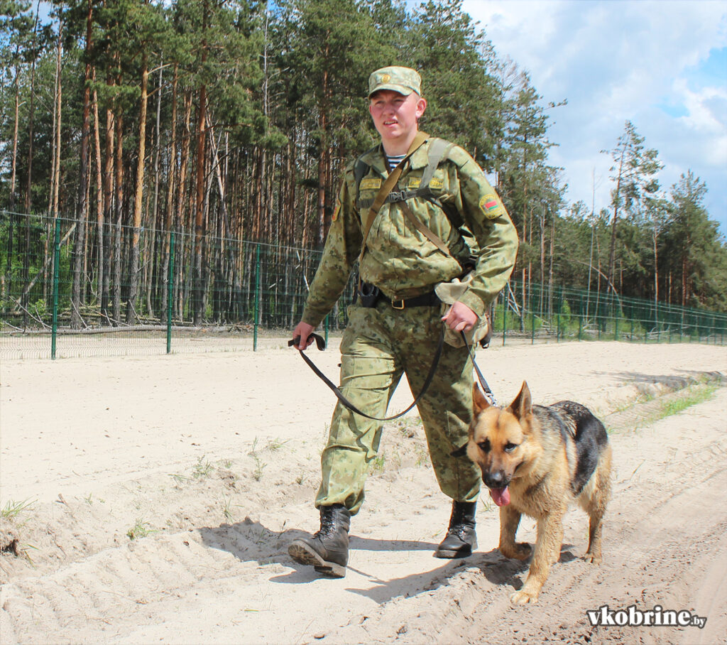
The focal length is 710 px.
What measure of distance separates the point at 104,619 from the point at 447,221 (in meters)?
2.42

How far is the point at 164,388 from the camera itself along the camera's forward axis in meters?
9.80

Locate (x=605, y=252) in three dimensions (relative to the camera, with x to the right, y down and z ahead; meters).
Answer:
(26.04, -7.51, 75.94)

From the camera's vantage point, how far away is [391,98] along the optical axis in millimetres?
3529

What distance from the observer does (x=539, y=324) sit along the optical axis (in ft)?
93.1

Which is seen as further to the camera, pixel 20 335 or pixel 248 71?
pixel 248 71

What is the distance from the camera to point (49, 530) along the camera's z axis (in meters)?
3.95

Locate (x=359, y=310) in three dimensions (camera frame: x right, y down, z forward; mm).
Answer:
(-21, -65, 3713)

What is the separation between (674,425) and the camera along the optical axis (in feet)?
26.8

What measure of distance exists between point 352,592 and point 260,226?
123 ft

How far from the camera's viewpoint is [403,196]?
137 inches

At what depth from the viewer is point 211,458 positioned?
568 centimetres

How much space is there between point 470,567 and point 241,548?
4.76 ft

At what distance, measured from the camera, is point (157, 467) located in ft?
17.7

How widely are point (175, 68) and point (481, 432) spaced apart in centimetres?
2930

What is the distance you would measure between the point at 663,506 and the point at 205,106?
2541cm

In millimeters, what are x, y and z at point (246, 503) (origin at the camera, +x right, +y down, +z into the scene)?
(-792, 1218, 4766)

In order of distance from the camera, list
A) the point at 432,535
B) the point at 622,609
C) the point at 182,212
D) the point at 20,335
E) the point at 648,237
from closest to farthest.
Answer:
the point at 622,609 < the point at 432,535 < the point at 20,335 < the point at 182,212 < the point at 648,237

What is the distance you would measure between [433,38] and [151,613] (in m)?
35.6

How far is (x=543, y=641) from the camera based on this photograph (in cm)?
269

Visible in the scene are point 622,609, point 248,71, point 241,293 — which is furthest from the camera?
point 248,71

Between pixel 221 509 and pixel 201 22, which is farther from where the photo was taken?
pixel 201 22
